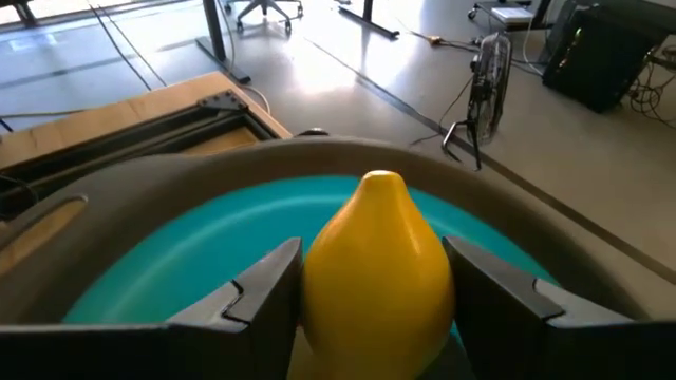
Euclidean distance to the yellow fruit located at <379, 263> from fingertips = 2.6 centimeters
